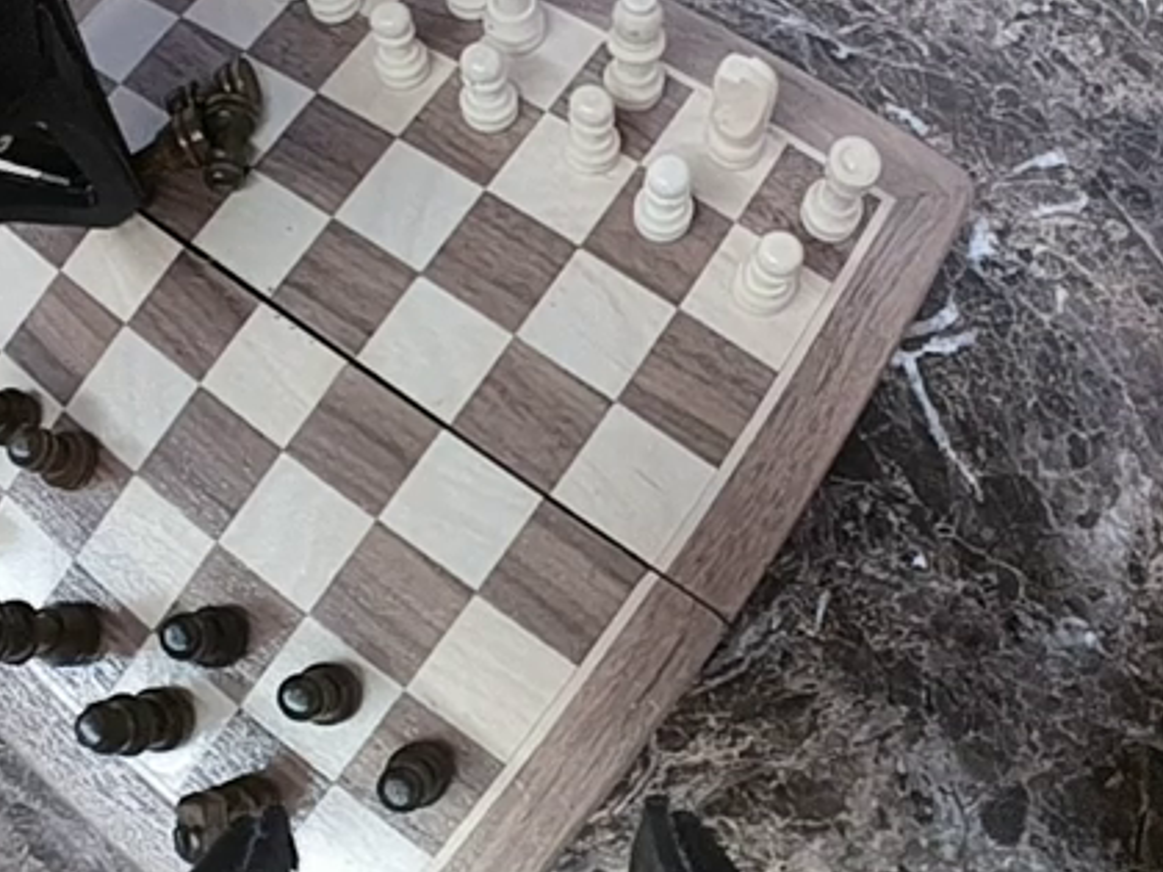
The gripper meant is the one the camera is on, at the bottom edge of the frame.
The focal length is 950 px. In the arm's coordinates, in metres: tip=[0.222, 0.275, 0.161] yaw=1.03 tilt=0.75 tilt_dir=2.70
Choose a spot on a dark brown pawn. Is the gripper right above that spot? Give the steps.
Dark brown pawn: pixel (322, 693)
Where the gripper would land: (512, 749)
Gap right in the picture ≈ -0.042 m
Gap up in the picture ≈ 0.014 m
Picture right, in the arm's axes = (cos(yaw), sin(yaw)) = (cos(1.03), sin(1.03)) = (0.515, 0.857)
Picture up, in the arm's axes = (-sin(yaw), cos(yaw)) = (-0.857, 0.515)
Move = gap right × picture right + gap up × picture up = -0.042 × (0.515, 0.857) + 0.014 × (-0.857, 0.515) = (-0.034, -0.029) m
Target = tip + move = (0.222, 0.275) + (-0.034, -0.029) = (0.188, 0.246) m
Distance to move = √((-0.034)² + (-0.029)²) = 0.045 m
Lined up (within 0.02 m)? 0.045 ≥ 0.02, so no
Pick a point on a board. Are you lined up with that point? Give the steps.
Board: pixel (474, 436)
Where the gripper would land: (512, 749)
Gap right in the picture ≈ -0.008 m
Gap up in the picture ≈ 0.077 m
Picture right, in the arm's axes = (cos(yaw), sin(yaw)) = (cos(1.03), sin(1.03)) = (0.515, 0.857)
Picture up, in the arm's axes = (-sin(yaw), cos(yaw)) = (-0.857, 0.515)
Move = gap right × picture right + gap up × picture up = -0.008 × (0.515, 0.857) + 0.077 × (-0.857, 0.515) = (-0.070, 0.033) m
Target = tip + move = (0.222, 0.275) + (-0.070, 0.033) = (0.152, 0.308) m
Distance to move = √((-0.070)² + 0.033²) = 0.077 m
Lined up (within 0.02 m)? 0.077 ≥ 0.02, so no
